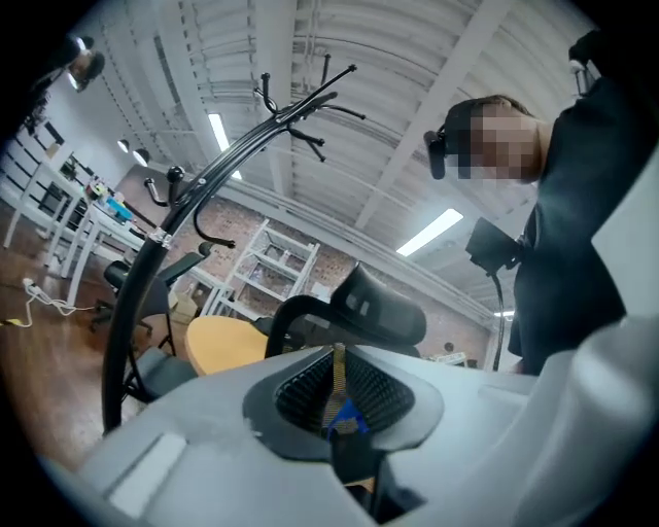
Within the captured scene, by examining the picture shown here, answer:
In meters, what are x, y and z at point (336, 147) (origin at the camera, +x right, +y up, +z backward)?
(0.027, 1.666, -1.840)

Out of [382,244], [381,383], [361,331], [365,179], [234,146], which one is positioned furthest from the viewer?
[382,244]

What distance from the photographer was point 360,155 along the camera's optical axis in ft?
5.951

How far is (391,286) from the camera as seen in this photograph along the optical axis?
3231 mm

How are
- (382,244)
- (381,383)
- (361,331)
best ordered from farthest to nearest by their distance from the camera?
(382,244), (361,331), (381,383)

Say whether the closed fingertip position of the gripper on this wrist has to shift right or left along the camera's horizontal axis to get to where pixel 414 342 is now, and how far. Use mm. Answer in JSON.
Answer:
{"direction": "right", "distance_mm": 237}

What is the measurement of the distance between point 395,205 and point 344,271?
61.19 inches

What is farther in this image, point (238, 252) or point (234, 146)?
point (238, 252)

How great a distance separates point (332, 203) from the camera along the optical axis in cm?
292.2

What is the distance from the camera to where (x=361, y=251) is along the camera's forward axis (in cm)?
320.9

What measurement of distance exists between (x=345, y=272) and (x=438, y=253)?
1.898 meters

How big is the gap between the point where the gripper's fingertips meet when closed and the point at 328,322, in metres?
0.266

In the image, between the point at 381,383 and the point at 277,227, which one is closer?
the point at 381,383

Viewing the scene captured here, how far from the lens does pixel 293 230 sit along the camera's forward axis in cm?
320.3

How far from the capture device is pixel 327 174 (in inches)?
92.22

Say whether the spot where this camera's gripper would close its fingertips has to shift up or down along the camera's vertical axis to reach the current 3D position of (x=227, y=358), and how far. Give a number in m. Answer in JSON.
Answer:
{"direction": "down", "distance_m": 0.238}

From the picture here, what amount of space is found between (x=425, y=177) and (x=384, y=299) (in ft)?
6.692

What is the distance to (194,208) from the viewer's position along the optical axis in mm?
223

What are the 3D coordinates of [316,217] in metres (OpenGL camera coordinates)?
(-0.345, 0.990, -2.968)

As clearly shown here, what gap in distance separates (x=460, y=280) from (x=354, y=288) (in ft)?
12.304

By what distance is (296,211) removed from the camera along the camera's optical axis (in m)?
3.014

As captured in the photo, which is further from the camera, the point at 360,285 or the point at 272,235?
the point at 272,235

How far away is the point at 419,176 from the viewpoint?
1.692 meters

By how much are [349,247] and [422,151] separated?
213.5cm

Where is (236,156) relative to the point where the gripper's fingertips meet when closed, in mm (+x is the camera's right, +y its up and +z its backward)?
(-209, 282, -139)

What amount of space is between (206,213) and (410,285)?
500.0 centimetres

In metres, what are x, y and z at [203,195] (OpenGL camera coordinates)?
(-0.246, 0.138, -0.227)
